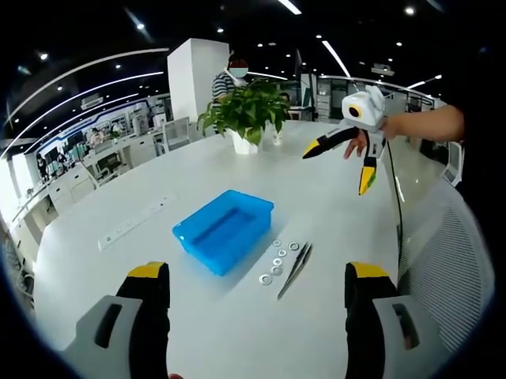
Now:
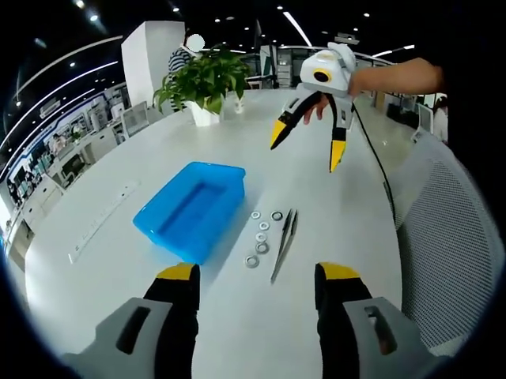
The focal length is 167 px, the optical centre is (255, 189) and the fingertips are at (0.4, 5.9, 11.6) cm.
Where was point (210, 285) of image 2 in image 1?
[226, 294]
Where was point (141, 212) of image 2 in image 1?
[180, 224]
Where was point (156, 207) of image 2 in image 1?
[194, 222]
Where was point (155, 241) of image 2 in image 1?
[188, 249]
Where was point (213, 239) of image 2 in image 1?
[238, 257]
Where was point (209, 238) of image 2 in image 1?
[236, 255]
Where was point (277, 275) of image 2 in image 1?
[284, 294]
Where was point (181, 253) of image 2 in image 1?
[209, 263]
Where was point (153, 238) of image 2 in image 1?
[187, 247]
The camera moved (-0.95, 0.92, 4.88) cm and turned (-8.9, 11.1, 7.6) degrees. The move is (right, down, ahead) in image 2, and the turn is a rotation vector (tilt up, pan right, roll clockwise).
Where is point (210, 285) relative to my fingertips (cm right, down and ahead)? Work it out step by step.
In image 1: (226, 294)
Lens distortion: too large to triangulate
Depth ≈ 17.7 cm
Right of the camera ≈ -5.6 cm
Down from the camera ≈ 11.9 cm
From the fingertips = (right, down, depth) - fingertips = (-5.6, 11.9, 17.7) - (0.4, 5.9, 11.6) = (-6.0, 6.0, 6.1) cm
Is that point where the fingertips would close? no
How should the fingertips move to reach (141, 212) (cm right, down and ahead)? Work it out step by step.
In image 1: (180, 224)
Lens distortion: too large to triangulate
Depth ≈ 21.0 cm
Right of the camera ≈ -17.5 cm
Down from the camera ≈ 3.5 cm
From the fingertips = (right, down, depth) - fingertips = (-17.5, 3.5, 21.0) - (0.4, 5.9, 11.6) = (-17.9, -2.4, 9.4) cm
Is that point where the fingertips would close? no
